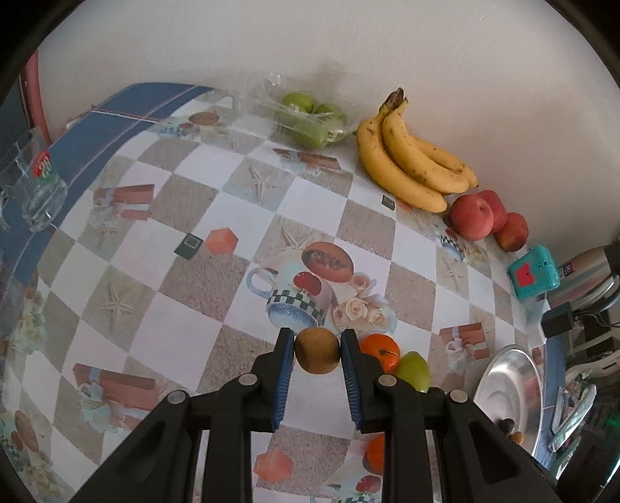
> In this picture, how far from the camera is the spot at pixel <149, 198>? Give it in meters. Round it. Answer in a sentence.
The distance from the camera to the spot at pixel <149, 198> is 0.20 m.
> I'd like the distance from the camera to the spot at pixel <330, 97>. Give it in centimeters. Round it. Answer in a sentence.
The distance between the lens and the spot at pixel <330, 97> is 33 cm.
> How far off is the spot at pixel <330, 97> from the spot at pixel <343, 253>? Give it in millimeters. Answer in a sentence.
A string stretched from the spot at pixel <343, 253> to the spot at pixel <330, 97> would measure 295 mm.
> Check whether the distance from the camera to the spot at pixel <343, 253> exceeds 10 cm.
Yes.
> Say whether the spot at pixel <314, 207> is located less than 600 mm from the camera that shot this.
Yes.
